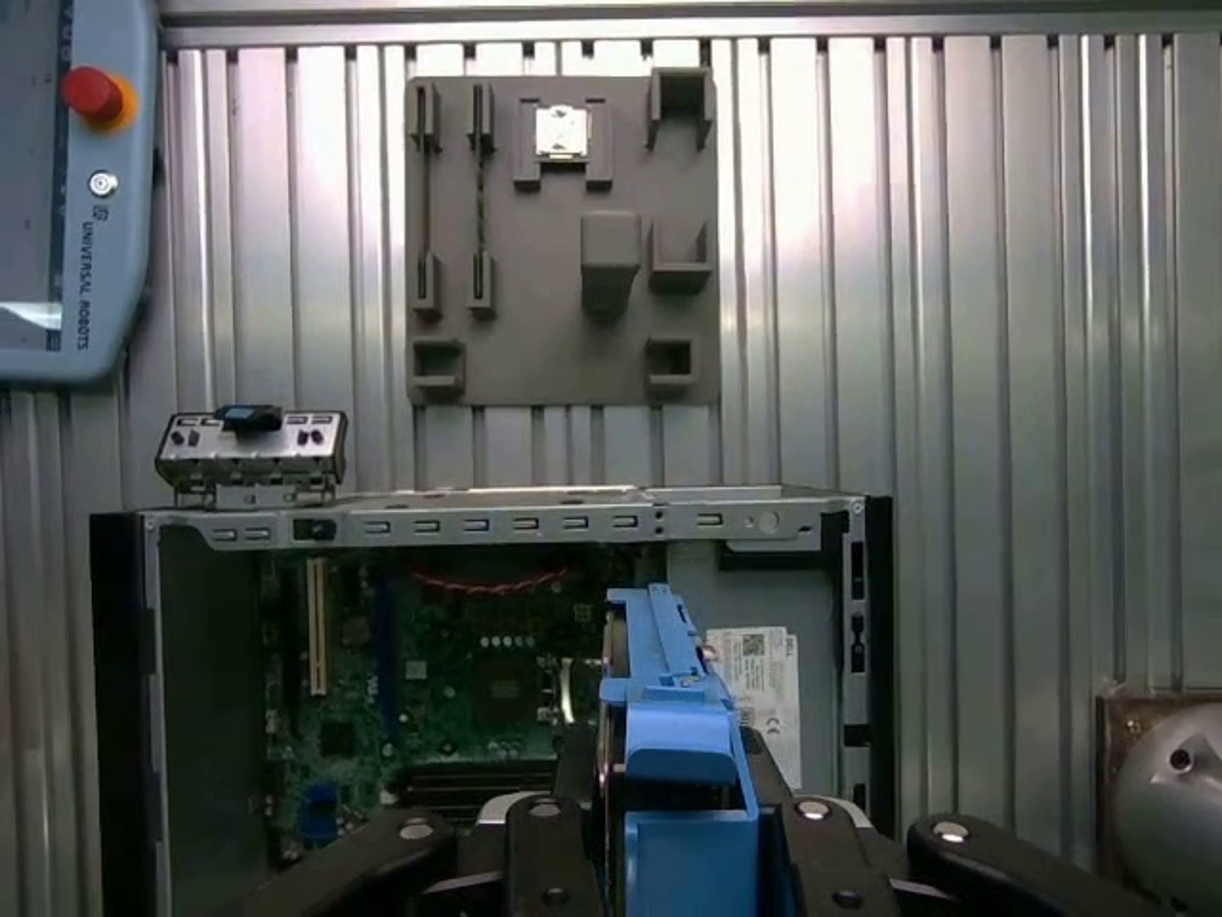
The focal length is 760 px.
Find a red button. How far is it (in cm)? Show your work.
Location: (90, 94)
Edges: (76, 111), (110, 78)
Span in the image = √((110 - 76)² + (111 - 78)²) = 47 px
True span ≈ 2.8 cm
Distance = focal length × true span / span in the image = 760 × 2.8 / 47 = 45.3 cm
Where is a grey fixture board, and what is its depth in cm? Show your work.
Location: (562, 191)
Edges: (558, 77), (563, 404)
Span in the image = √((563 - 558)² + (404 - 77)²) = 327 px
True span ≈ 21.4 cm
Distance = focal length × true span / span in the image = 760 × 21.4 / 327 = 49.7 cm
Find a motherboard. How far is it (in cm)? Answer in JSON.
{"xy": [430, 673], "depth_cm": 49.0}
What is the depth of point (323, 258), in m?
0.503
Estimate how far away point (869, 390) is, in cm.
51.0
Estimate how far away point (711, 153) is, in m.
0.502
